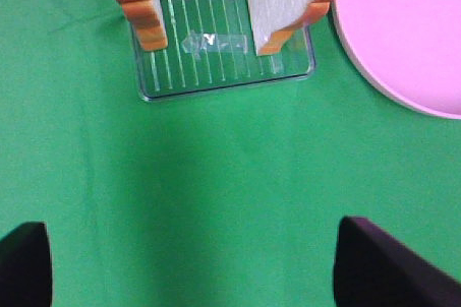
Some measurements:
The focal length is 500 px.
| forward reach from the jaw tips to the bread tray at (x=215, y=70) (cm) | 30.1 |
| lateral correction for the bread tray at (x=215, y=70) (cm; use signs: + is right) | +2.4 |
